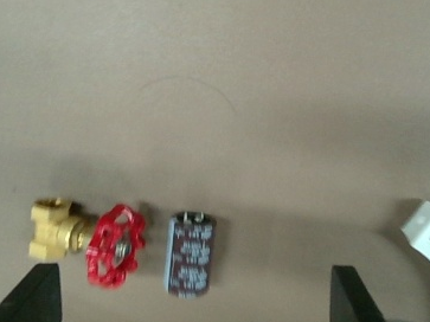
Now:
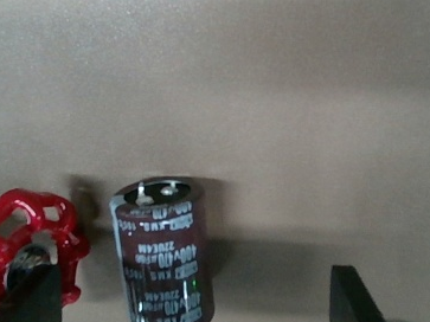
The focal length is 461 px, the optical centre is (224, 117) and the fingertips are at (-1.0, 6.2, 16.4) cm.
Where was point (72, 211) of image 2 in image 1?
[143, 221]
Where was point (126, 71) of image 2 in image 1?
[184, 154]
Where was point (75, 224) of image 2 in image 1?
[142, 229]
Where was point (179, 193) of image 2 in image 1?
[205, 221]
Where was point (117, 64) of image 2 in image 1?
[180, 150]
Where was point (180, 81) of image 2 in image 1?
[212, 164]
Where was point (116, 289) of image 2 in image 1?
[152, 268]
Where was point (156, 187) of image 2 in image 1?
[193, 216]
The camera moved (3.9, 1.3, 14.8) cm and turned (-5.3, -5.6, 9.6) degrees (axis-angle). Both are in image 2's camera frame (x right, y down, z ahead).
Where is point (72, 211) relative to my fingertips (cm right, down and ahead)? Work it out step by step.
In image 1: (143, 221)
Lens distortion: small
With the camera's turn undone = (143, 221) rotated by (5.3, 5.6, -9.6) degrees = (204, 184)
Disparity in x = 204 - 72 = 132 px
Pixels from centre = 204 - 224 = -20 px
Depth = (focal length * move right - pixels from centre * move ahead) / disparity = (461 * 3.9 - (-20) * 14.8) / 132 = (1797.9 - (-296)) / 132 = 2093.9 / 132 = 15.9 cm
Right of the camera = (x - centre x) * depth / focal length = (72 - 224) * 15.9 / 461 = -5.2 cm
Down from the camera = (y - centre y) * depth / focal length = (211 - 117) * 15.9 / 461 = 3.2 cm
Offset = (right, down, depth) - fingertips = (-5.2, 3.2, 15.9) - (-1.0, 6.2, 16.4) = (-4.2, -3.0, -0.5) cm
Is that point where the fingertips would close? no
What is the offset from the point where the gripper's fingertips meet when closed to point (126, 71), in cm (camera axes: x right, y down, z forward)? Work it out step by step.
In image 1: (184, 154)
Lens distortion: small
With the camera's turn undone = (184, 154) rotated by (5.3, 5.6, -9.6) degrees = (232, 114)
Disparity in x = 232 - 126 = 106 px
Pixels from centre = 232 - 224 = 8 px
Depth = (focal length * move right - pixels from centre * move ahead) / disparity = (461 * 3.9 - 8 * 14.8) / 106 = (1797.9 - 118.4) / 106 = 1679.5 / 106 = 15.8 cm
Right of the camera = (x - centre x) * depth / focal length = (126 - 224) * 15.8 / 461 = -3.4 cm
Down from the camera = (y - centre y) * depth / focal length = (71 - 117) * 15.8 / 461 = -1.6 cm
Offset = (right, down, depth) - fingertips = (-3.4, -1.6, 15.8) - (-1.0, 6.2, 16.4) = (-2.4, -7.8, -0.6) cm
Is that point where the fingertips would close? no
